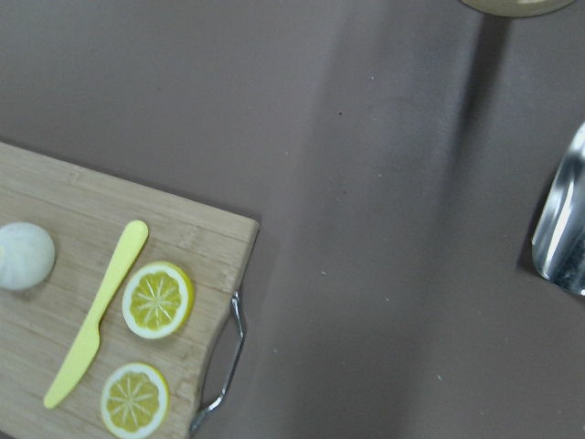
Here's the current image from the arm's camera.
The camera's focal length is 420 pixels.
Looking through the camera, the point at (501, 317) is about 13 inches away.
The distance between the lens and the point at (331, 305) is 14 inches.
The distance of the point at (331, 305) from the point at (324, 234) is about 2 inches.
